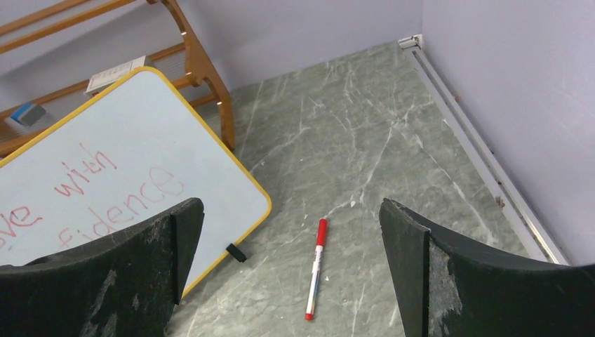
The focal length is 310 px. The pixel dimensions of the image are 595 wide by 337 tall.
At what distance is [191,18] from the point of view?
610mm

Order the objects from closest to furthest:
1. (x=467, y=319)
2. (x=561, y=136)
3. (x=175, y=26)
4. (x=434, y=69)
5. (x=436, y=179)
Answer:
(x=467, y=319)
(x=561, y=136)
(x=436, y=179)
(x=175, y=26)
(x=434, y=69)

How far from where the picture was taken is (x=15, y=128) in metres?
0.602

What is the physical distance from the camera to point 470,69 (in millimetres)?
510

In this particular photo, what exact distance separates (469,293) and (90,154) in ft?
1.475

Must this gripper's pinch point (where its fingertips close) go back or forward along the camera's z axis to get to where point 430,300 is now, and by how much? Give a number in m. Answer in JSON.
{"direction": "back", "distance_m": 0.059}

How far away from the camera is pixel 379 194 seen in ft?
1.577

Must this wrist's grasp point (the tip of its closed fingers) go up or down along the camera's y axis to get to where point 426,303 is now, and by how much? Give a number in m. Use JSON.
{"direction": "down", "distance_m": 0.023}

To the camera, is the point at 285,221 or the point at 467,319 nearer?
the point at 467,319

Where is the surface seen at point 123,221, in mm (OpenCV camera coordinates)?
(-241, 73, 405)

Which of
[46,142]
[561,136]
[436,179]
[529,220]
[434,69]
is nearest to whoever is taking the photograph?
[561,136]

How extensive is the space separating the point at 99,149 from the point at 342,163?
1.189 feet

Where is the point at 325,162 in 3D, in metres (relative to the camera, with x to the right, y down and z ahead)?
(0.040, -0.008, 0.546)

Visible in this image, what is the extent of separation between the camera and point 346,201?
1.610ft

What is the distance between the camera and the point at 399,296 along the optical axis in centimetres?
12.0

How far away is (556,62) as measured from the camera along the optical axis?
32.4 cm

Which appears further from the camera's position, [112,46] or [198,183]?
[112,46]

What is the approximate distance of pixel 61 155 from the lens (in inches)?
14.88

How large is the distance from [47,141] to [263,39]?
44.4 cm

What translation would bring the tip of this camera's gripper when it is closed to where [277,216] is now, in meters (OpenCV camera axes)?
(-0.037, 0.063, 0.356)

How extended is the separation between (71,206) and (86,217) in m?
0.022

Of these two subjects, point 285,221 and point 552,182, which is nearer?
point 552,182

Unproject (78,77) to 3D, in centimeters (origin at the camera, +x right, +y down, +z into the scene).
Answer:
(-50.0, -20.0, 67.1)

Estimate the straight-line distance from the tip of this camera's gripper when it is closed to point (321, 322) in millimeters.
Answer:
309

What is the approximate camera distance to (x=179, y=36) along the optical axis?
0.629 meters

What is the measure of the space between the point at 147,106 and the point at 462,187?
0.465 meters

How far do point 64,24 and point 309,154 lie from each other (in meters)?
0.447
